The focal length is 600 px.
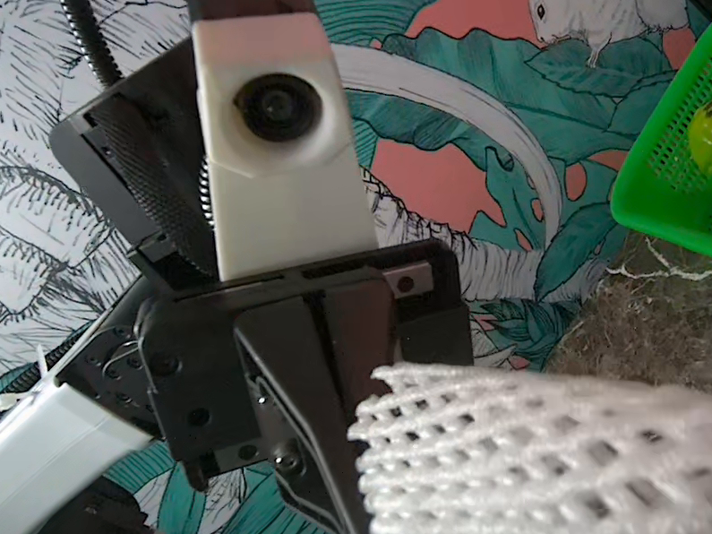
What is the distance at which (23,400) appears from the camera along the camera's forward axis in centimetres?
35.7

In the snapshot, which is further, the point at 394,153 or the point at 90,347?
the point at 394,153

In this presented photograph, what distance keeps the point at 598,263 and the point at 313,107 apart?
0.713m

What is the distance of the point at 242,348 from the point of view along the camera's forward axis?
0.190 metres

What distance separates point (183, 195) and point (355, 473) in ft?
0.474

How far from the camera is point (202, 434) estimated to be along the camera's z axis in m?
0.212

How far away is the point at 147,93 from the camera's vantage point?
0.249 m

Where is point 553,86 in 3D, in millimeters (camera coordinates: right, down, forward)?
(250, -215, 737)

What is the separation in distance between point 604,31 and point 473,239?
301mm

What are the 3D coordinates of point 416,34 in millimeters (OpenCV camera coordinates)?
(75, -253, 720)

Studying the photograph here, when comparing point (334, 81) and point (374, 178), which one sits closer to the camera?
point (334, 81)

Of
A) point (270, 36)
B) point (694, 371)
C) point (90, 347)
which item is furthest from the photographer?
point (694, 371)

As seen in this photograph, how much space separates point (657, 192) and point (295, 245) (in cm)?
50.3

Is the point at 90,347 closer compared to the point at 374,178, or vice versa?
the point at 90,347

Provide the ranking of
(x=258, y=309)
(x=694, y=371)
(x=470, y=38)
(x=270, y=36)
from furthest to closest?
(x=470, y=38), (x=694, y=371), (x=258, y=309), (x=270, y=36)

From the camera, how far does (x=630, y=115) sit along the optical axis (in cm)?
74.7

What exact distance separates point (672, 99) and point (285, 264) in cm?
53.3

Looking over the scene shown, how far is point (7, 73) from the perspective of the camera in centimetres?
71.6

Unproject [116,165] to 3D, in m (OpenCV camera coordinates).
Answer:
(-0.086, -0.036, 0.266)

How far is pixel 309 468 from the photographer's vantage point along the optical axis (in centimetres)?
19.6

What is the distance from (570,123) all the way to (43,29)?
1.874 feet

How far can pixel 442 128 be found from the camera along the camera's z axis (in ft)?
2.437

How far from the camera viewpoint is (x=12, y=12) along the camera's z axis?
0.704 meters
